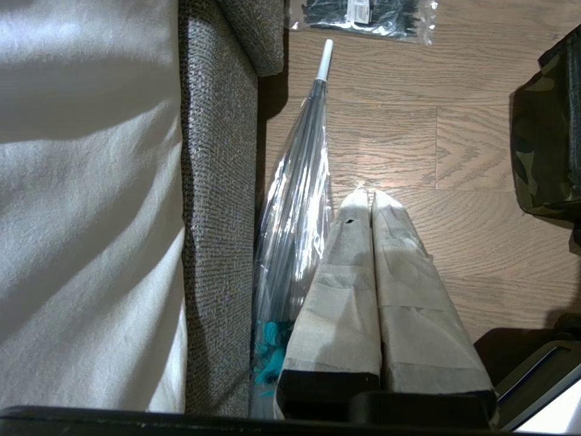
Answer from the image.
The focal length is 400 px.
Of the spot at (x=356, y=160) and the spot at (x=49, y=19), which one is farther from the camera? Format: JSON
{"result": "spot at (x=356, y=160)"}

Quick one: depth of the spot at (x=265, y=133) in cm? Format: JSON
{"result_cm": 65}

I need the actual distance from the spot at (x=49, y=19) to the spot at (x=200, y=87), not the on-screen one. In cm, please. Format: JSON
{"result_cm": 16}

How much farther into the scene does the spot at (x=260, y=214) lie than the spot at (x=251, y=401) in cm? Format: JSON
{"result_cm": 10}

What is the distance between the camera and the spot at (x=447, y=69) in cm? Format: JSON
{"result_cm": 61}

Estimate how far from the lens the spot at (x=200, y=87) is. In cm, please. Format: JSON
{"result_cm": 32}

